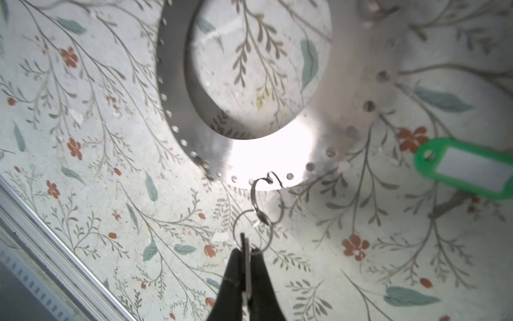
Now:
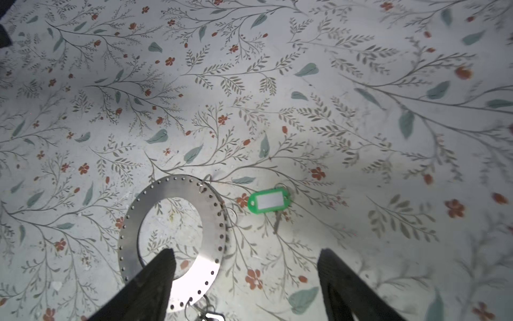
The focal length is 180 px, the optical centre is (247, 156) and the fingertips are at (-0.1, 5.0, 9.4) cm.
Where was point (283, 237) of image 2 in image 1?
[439, 228]
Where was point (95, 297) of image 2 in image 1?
[130, 157]
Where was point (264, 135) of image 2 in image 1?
out of view
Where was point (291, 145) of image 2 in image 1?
out of view
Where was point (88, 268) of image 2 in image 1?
[118, 115]
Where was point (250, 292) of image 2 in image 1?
[340, 256]
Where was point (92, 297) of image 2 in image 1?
[125, 154]
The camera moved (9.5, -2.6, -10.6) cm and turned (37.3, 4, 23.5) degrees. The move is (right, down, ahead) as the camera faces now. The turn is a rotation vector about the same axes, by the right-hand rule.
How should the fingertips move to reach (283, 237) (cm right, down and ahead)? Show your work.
In image 1: (439, 228)
Lens distortion: small
Without the rotation = (439, 228) rotated by (-37.3, -4, -23.5) degrees = (528, 277)
Parallax in x = 528 - 283 = 245 px
Pixels from centre = 528 - 247 = 281 px
Depth = (focal length · move right - pixels from centre · move ahead) / parallax = (180 · 9.5 - 281 · (-10.6)) / 245 = (1710 - (-2978.6)) / 245 = 4688.6 / 245 = 19.1 cm
Right of the camera ≈ 3.8 cm
Down from the camera ≈ 8.1 cm
Offset = (right, down, depth) - fingertips = (3.8, 8.1, 19.1) - (-0.1, 5.0, 9.4) = (3.9, 3.1, 9.7) cm
Between the fingers? no
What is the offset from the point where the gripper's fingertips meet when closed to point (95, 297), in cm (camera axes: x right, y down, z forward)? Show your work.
In image 1: (130, 157)
Lens distortion: small, but non-square pixels can throw off triangulation
Estimated depth ≈ 21.0 cm
Right of the camera ≈ -17.7 cm
Down from the camera ≈ 15.5 cm
Offset = (right, down, depth) - fingertips = (-17.7, 15.5, 21.0) - (-0.1, 5.0, 9.4) = (-17.6, 10.5, 11.6) cm
Between the fingers? no
